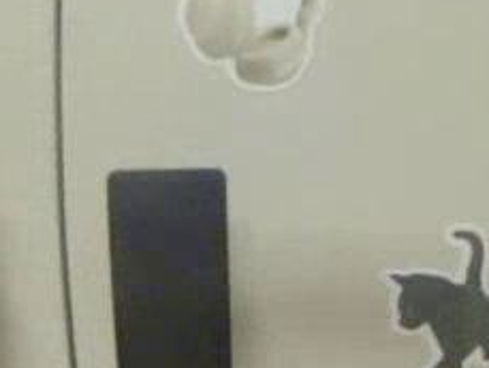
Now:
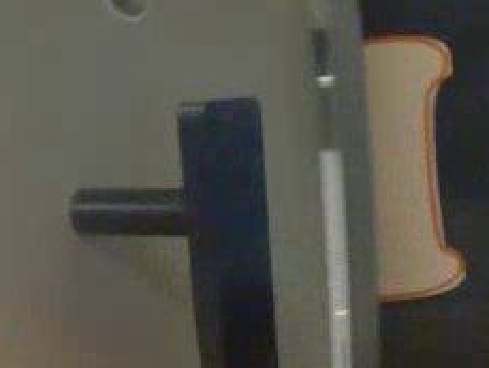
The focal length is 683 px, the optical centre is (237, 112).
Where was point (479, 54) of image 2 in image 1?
out of view
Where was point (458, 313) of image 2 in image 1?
out of view
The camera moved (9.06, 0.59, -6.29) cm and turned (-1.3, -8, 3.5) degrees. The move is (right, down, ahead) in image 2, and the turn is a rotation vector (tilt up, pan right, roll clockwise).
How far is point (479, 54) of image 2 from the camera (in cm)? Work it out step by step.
Same point in image 1: out of view, so can't triangulate
Estimated depth ≈ 68.9 cm
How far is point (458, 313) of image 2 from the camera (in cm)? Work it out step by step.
Same point in image 1: out of view, so can't triangulate
Estimated depth ≈ 70.8 cm
